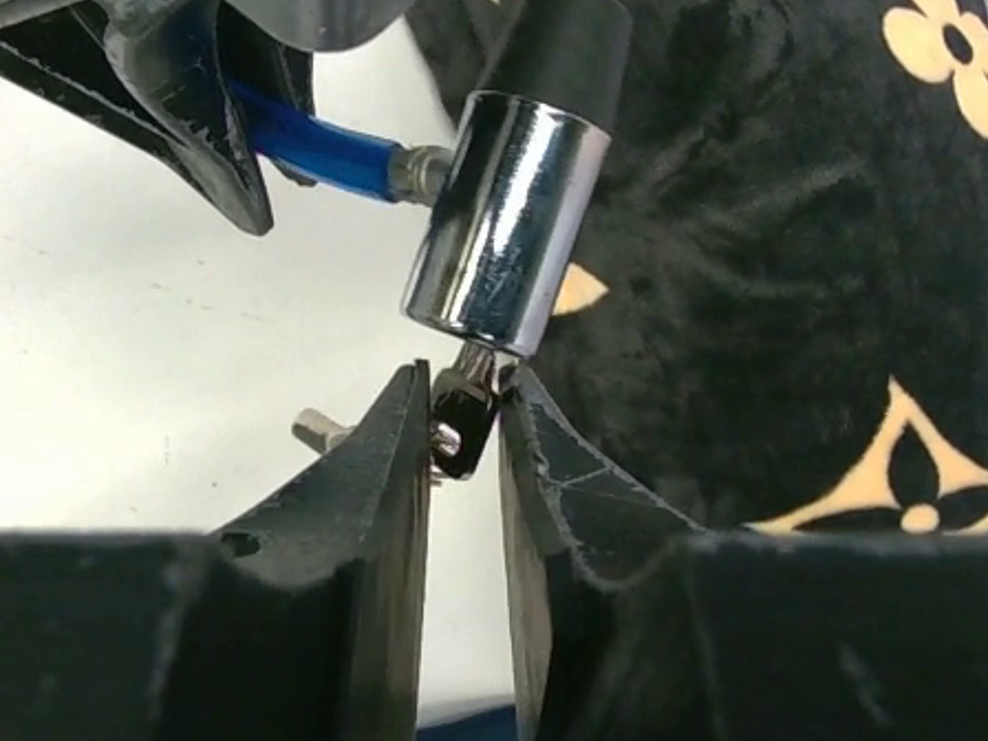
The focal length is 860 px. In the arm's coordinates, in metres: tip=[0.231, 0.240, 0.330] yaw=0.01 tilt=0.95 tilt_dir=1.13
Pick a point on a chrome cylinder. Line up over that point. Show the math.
Chrome cylinder: at (508, 212)
Spot straight below the gripper: (131, 282)
Offset right in the image: about 0.002 m
Offset up in the image: about 0.029 m
Image right, in the arm's axes = (cos(yaw), sin(yaw)) = (cos(0.01), sin(0.01)) = (1.000, 0.010)
Image up, in the arm's axes = (-sin(yaw), cos(yaw)) = (-0.010, 1.000)
Move = offset right * image right + offset up * image up = 0.002 * (1.000, 0.010) + 0.029 * (-0.010, 1.000) = (0.002, 0.029) m
Goal = tip + move = (0.231, 0.240) + (0.002, 0.029) = (0.233, 0.269) m
Distance to move = sqrt(0.002^2 + 0.029^2) = 0.029 m
Lined up before moving (within 0.02 m)? 0.029 >= 0.02, so no
